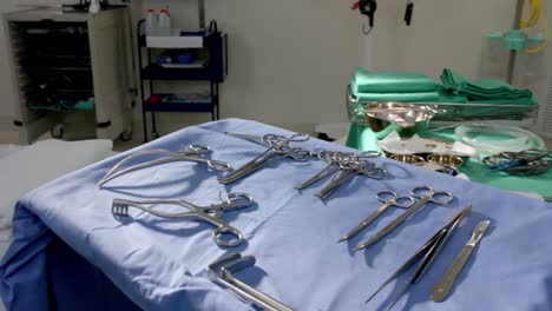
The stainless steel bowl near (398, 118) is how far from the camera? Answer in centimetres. Approximately 185.3 cm.
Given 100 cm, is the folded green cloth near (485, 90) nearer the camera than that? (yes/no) No.
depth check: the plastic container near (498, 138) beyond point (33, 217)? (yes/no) Yes.
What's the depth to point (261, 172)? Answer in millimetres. Approximately 1498 mm.
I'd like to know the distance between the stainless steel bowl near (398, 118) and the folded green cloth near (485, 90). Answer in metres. Approximately 0.287 m.
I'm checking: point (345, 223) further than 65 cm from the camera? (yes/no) Yes.
